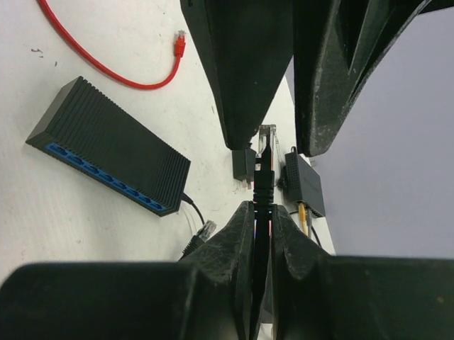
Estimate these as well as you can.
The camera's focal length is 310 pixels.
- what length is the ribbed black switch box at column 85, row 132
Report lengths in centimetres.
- Around 13.9 cm
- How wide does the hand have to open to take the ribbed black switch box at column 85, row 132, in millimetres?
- Around 68 mm
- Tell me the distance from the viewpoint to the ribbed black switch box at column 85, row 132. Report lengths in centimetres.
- Around 25.2 cm
